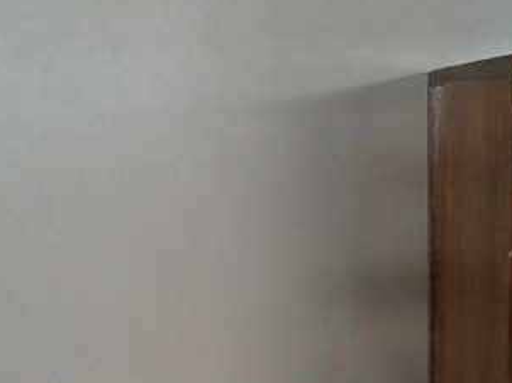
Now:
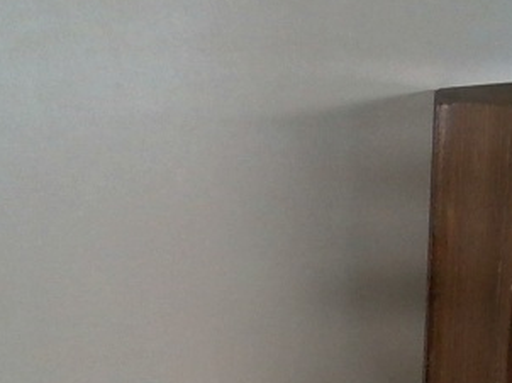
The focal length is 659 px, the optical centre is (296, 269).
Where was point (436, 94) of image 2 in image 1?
[429, 76]
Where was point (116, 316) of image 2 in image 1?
[125, 307]
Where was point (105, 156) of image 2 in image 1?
[109, 151]
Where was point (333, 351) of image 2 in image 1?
[339, 333]
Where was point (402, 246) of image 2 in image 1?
[402, 227]
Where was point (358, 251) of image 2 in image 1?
[360, 234]
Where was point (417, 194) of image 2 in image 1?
[415, 175]
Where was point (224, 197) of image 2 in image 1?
[226, 186]
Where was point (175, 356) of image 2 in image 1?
[185, 344]
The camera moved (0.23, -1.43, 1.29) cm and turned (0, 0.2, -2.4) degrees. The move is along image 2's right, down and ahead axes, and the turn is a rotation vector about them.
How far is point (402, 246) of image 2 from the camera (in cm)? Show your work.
Same point in image 1: (402, 227)
Lens distortion: small
Corrected for the turn = (402, 227) rotated by (0, -0.2, 2.4) degrees = (401, 231)
Parallax in y = 231 - 246 = -15 px
Pixels from centre = 231 - 269 = -38 px
Depth = (focal length * move down - pixels from centre * move ahead) / parallax = (659 * (-1.43) - (-38) * 1.29) / (-15) = (-942.37 - (-49.02)) / (-15) = -893.35 / (-15) = 59.6 cm
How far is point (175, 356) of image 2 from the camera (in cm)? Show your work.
Same point in image 1: (185, 344)
Lens distortion: small
Corrected for the turn = (185, 344) rotated by (0, -0.2, 2.4) degrees = (180, 339)
Parallax in y = 339 - 356 = -17 px
Pixels from centre = 339 - 269 = 70 px
Depth = (focal length * move down - pixels from centre * move ahead) / parallax = (659 * (-1.43) - 70 * 1.29) / (-17) = (-942.37 - 90.3) / (-17) = -1032.67 / (-17) = 60.7 cm
